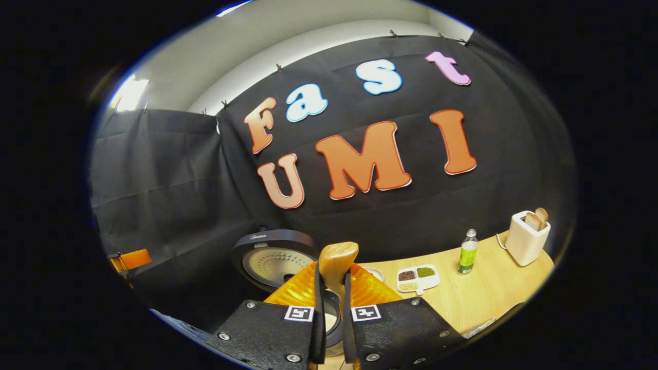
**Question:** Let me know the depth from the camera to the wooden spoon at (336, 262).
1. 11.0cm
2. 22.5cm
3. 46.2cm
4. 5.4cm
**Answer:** 1

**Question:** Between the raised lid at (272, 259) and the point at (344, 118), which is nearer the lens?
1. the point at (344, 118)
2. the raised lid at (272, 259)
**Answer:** 2

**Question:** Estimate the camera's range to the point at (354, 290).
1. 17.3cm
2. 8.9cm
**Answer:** 2

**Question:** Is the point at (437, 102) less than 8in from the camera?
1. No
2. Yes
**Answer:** 1

